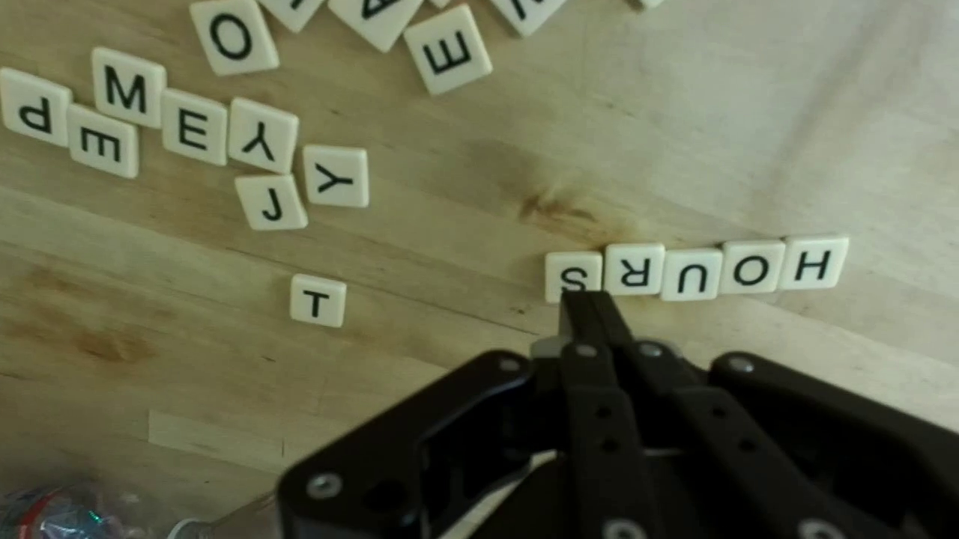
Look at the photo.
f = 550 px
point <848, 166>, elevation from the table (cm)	0.0
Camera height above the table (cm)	15.7
